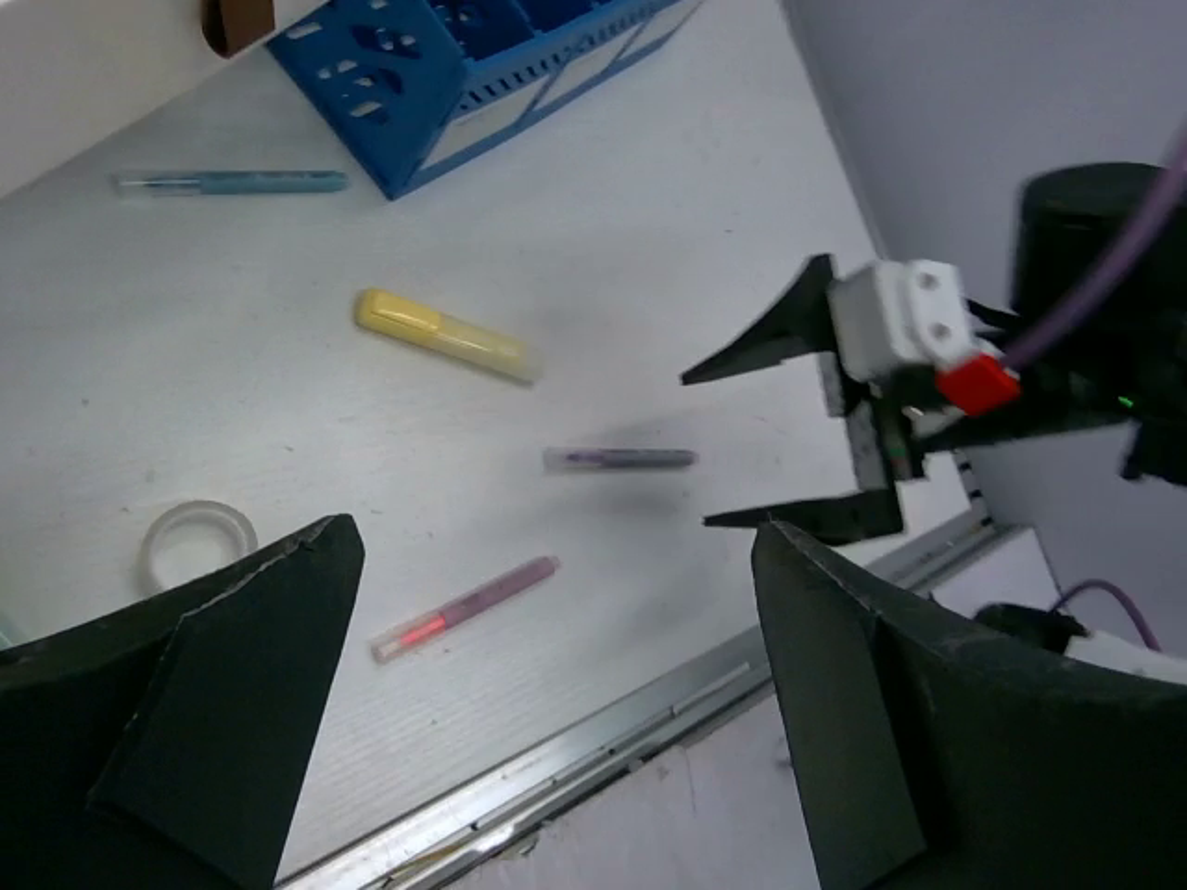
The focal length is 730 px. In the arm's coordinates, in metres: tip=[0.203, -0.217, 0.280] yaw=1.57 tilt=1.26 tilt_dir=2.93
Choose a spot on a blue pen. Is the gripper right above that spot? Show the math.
Blue pen: pixel (182, 184)
Spot straight below the gripper: (280, 623)
Error right in the image ~ -0.080 m
Error up in the image ~ 0.225 m
Image right, in the arm's axes = (cos(yaw), sin(yaw)) = (cos(1.57), sin(1.57)) = (0.001, 1.000)
Image up, in the arm's axes = (-sin(yaw), cos(yaw)) = (-1.000, 0.001)
Move = error right * image right + error up * image up = -0.080 * (0.001, 1.000) + 0.225 * (-1.000, 0.001) = (-0.225, -0.080) m
New position = tip + move = (0.203, -0.217) + (-0.225, -0.080) = (-0.022, -0.297) m
Distance to move = sqrt((-0.225)**2 + (-0.080)**2) = 0.239 m
Lined up (within 0.02 m)? 0.239 >= 0.02, so no
